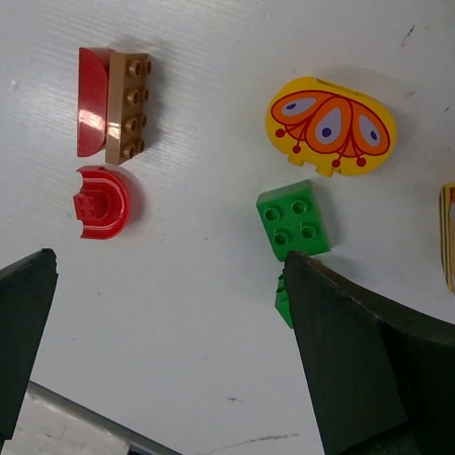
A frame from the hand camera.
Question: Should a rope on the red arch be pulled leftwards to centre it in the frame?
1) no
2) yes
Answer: 1

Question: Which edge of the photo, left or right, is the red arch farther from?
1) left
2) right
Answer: 2

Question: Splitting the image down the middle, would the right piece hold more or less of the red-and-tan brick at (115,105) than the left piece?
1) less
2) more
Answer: 1

